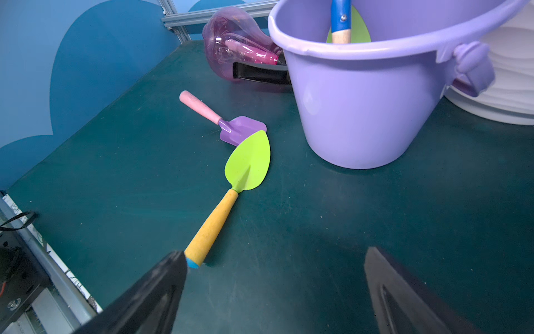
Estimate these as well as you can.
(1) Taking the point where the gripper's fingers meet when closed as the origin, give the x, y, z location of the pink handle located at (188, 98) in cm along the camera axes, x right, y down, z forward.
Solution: (-16.8, -17.0, 29.2)
